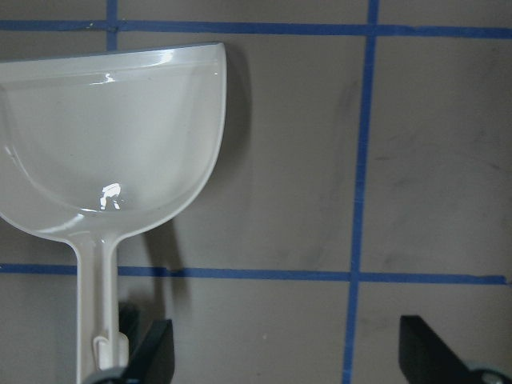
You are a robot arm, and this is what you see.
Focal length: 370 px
(1) How far do the arm's fingertips sit from the cream dustpan at column 110, row 138? Use m. Reply in plain English.
Solution: The distance from the fingertips to the cream dustpan at column 110, row 138 is 0.28 m.
